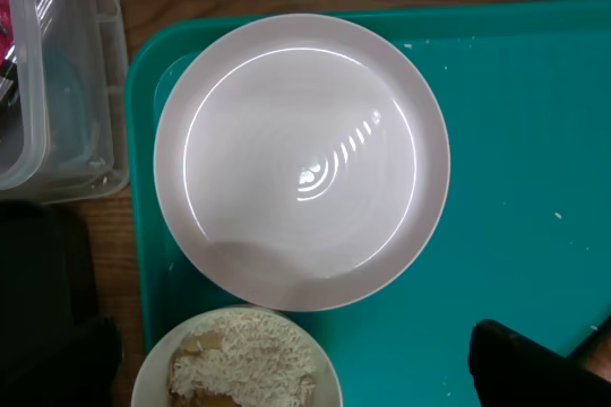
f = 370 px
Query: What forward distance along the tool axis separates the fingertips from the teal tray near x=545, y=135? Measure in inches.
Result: Estimated 7.3 in.
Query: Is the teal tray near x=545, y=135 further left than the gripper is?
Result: nope
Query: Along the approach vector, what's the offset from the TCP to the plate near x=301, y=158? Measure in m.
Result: Around 0.166 m to go.
